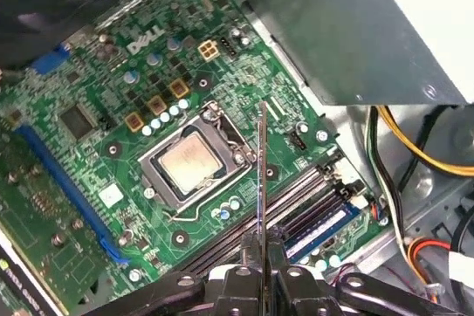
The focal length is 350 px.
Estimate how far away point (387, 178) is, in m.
0.234
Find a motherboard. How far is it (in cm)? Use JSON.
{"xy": [108, 155], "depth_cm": 23.1}
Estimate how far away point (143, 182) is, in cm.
22.9
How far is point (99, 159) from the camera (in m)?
0.230
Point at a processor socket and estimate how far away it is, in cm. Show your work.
Position in the image: (202, 158)
Opposite edges: (157, 193), (237, 130)
Apparent size = √((237 − 157)² + (193 − 130)²) = 102 px
Real size ≈ 6.7 cm
Depth = focal length × real size ÷ apparent size = 350 × 6.7 ÷ 102 = 23.0 cm
